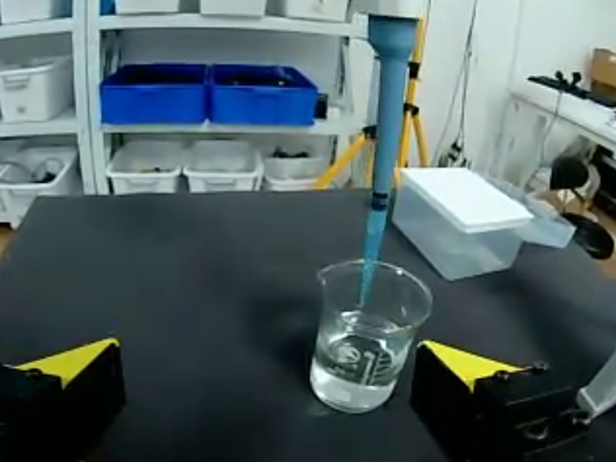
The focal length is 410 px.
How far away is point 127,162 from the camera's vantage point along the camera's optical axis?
1700 mm

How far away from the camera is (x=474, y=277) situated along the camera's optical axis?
39.7cm

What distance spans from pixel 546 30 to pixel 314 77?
5.719 ft

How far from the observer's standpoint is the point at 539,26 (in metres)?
2.230

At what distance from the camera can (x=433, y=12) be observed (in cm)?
202.4

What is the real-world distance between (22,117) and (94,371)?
5.693 ft

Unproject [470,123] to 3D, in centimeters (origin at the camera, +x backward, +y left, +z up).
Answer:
(-245.1, -106.3, 67.2)

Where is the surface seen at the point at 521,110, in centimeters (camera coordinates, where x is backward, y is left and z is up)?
(-239.6, -144.0, 77.1)

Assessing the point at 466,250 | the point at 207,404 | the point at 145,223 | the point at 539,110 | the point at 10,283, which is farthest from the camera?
the point at 539,110

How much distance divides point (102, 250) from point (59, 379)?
32.0 centimetres

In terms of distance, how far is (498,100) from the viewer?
2.423 metres

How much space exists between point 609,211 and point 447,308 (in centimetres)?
320.8

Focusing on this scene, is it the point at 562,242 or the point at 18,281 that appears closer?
the point at 18,281

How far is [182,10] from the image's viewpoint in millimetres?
1347

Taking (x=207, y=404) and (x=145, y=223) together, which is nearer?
(x=207, y=404)

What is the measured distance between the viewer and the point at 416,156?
7.851ft

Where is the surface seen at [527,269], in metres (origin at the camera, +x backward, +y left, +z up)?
(-0.414, -0.246, -0.047)

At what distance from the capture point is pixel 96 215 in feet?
1.385

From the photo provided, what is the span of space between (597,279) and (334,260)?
327 mm

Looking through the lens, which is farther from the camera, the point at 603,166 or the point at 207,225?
the point at 603,166

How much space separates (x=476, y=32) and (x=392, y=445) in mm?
2535

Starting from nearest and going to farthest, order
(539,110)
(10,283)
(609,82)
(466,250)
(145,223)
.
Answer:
(10,283) → (466,250) → (145,223) → (539,110) → (609,82)

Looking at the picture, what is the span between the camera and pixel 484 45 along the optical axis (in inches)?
87.01
